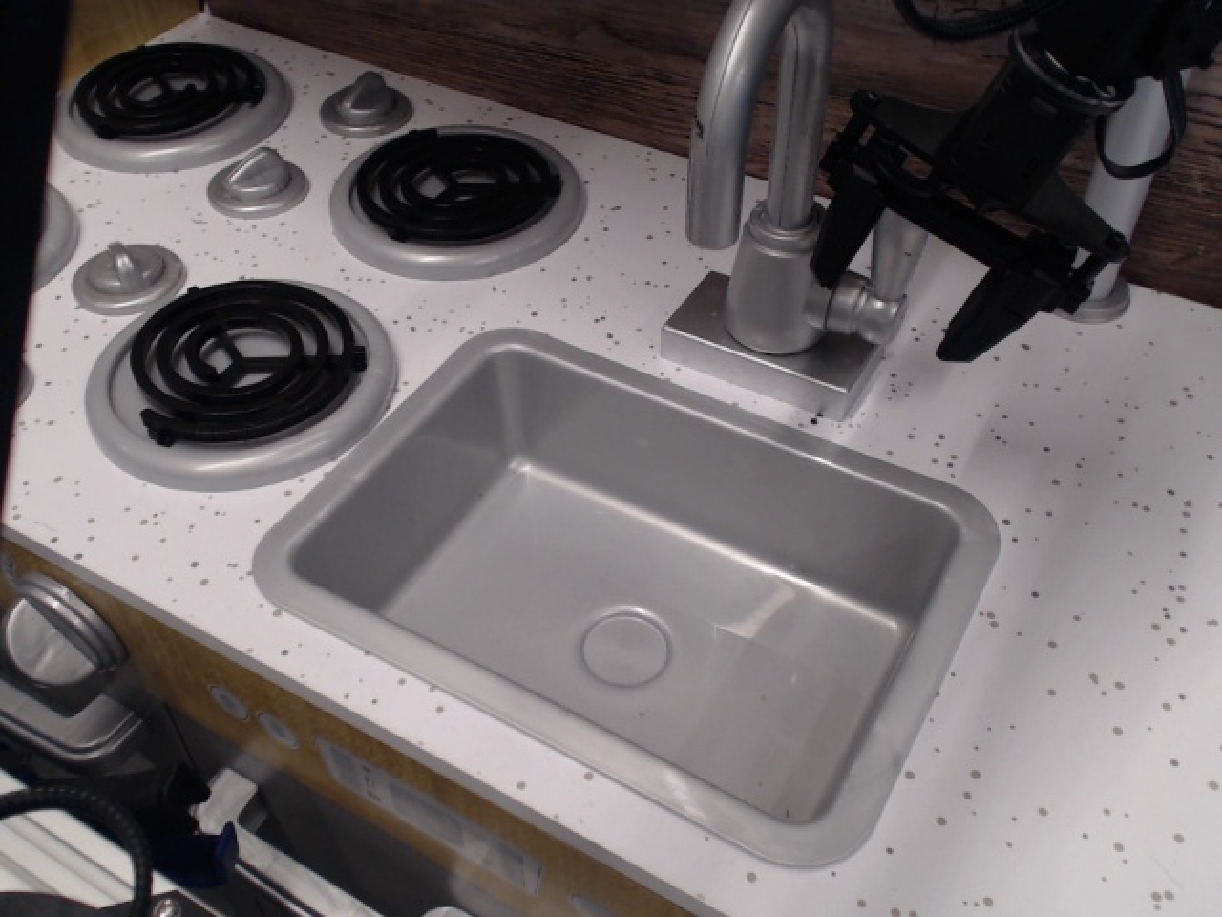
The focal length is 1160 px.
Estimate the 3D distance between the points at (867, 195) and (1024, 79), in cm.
6.2
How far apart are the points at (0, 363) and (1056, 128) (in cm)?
31.2
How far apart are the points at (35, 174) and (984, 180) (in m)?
0.31
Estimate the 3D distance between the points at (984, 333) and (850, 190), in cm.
7.0
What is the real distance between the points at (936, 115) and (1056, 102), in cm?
5.1
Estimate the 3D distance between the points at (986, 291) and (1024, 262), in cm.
3.2
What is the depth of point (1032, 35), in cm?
34.1
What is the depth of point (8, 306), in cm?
12.5
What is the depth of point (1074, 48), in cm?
33.3
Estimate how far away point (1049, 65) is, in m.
0.34
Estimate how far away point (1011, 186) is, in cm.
36.7
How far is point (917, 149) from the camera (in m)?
0.37
